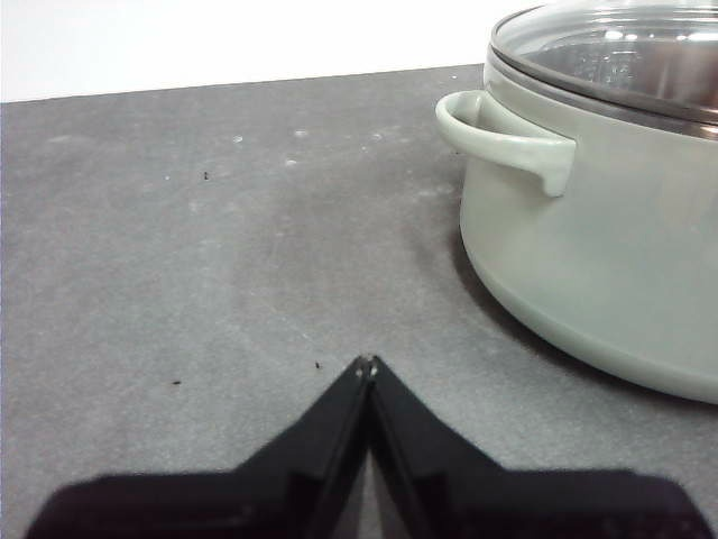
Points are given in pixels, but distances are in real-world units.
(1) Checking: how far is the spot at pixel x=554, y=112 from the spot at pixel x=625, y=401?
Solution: The real-world distance between the spot at pixel x=554, y=112 and the spot at pixel x=625, y=401 is approximately 143 mm.
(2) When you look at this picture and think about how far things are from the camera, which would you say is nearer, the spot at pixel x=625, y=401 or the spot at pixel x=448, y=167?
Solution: Comparing the spot at pixel x=625, y=401 with the spot at pixel x=448, y=167, the nearer to the camera is the spot at pixel x=625, y=401.
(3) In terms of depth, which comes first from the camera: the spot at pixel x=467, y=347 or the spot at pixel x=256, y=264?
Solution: Between the spot at pixel x=467, y=347 and the spot at pixel x=256, y=264, the one more in the foreground is the spot at pixel x=467, y=347.
